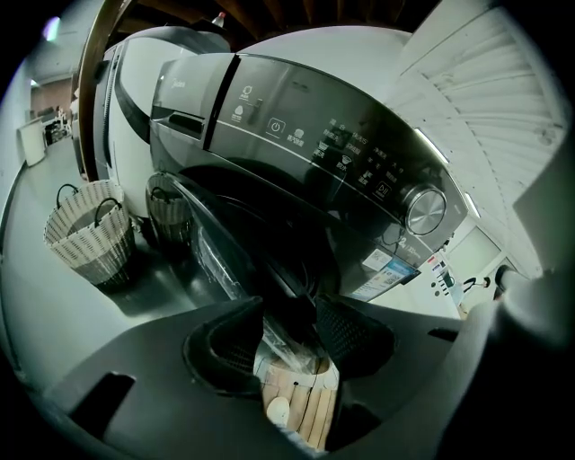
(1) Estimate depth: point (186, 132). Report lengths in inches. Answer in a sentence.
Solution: From where the picture was taken, point (186, 132) is about 5.8 inches away.
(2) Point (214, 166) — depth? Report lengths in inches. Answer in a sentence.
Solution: The range from the camera to point (214, 166) is 6.6 inches.
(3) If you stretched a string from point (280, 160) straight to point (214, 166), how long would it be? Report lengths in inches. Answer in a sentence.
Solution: In the real scene, point (280, 160) and point (214, 166) are separated by 3.9 inches, point to point.
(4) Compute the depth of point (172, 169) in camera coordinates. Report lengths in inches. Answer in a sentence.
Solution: Judging by eye, point (172, 169) is 7.4 inches from the camera.
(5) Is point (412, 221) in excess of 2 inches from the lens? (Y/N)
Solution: Y
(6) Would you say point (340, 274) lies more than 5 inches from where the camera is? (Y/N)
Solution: Y
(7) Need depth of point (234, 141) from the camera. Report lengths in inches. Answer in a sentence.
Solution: Looking through the camera, point (234, 141) is about 5.6 inches away.
